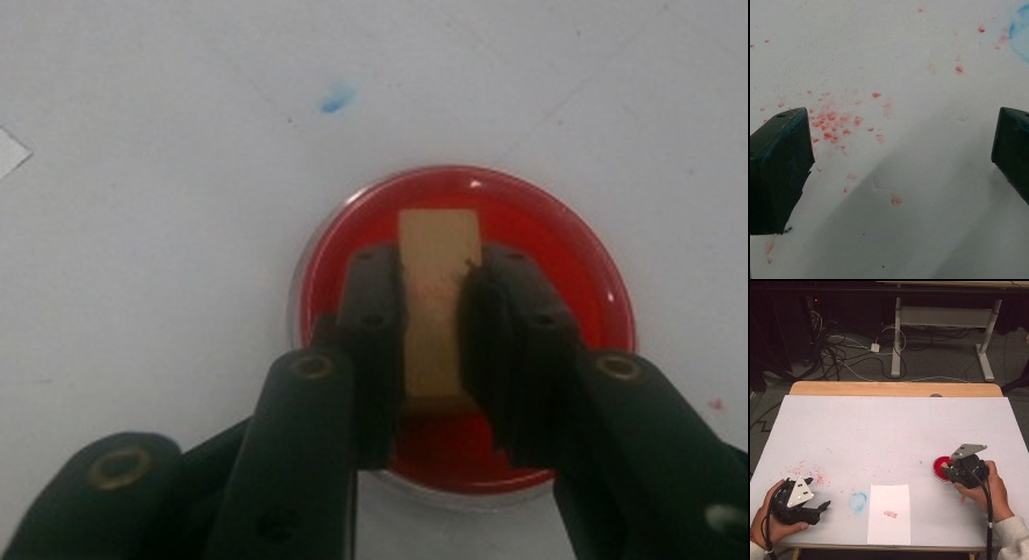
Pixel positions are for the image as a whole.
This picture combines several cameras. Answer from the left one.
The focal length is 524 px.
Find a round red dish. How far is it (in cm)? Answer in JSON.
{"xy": [595, 299], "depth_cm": 12.3}
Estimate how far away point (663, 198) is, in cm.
15.4
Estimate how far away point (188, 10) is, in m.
0.16
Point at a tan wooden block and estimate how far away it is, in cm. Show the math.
Pixel: (438, 299)
Endpoints: (439, 209), (439, 414)
Span in pixels = 414 - 209 = 205 px
Physical span ≈ 3.9 cm
Distance = focal length × physical span / span in pixels = 524 × 3.9 / 205 = 10.0 cm
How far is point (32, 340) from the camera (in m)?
0.12
